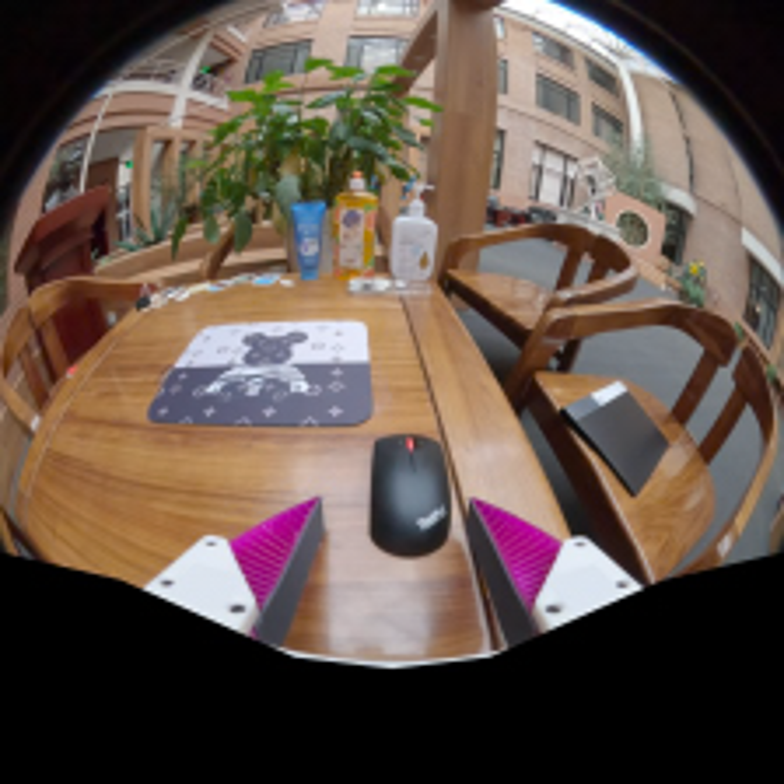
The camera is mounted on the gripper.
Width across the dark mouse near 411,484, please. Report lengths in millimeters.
52 mm
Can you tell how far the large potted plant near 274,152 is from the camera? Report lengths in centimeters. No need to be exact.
70 cm
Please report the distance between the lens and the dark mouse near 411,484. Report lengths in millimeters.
200 mm
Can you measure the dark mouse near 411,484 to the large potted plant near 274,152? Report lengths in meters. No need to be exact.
1.06 m
